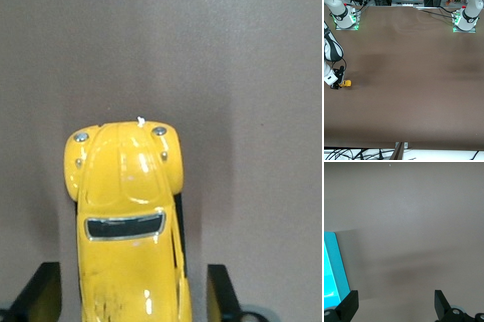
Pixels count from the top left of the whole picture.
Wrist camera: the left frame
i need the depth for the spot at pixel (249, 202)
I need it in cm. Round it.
The camera is 18 centimeters from the spot at pixel (249, 202).
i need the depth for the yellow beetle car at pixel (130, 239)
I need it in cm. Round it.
The camera is 14 centimeters from the yellow beetle car at pixel (130, 239).
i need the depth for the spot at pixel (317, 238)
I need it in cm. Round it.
The camera is 18 centimeters from the spot at pixel (317, 238).
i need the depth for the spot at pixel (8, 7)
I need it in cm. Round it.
The camera is 16 centimeters from the spot at pixel (8, 7).
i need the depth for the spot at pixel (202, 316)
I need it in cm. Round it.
The camera is 18 centimeters from the spot at pixel (202, 316).
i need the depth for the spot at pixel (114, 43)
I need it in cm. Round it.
The camera is 17 centimeters from the spot at pixel (114, 43).
